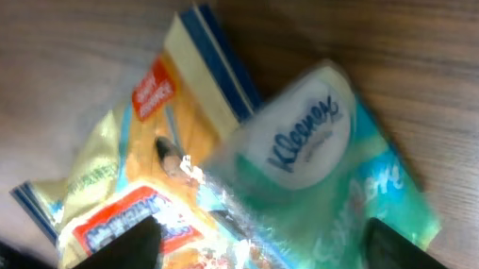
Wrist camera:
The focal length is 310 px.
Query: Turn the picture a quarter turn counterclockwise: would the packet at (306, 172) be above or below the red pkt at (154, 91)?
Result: above
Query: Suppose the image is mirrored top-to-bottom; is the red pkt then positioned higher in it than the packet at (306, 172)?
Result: no
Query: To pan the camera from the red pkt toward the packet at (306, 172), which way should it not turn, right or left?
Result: left
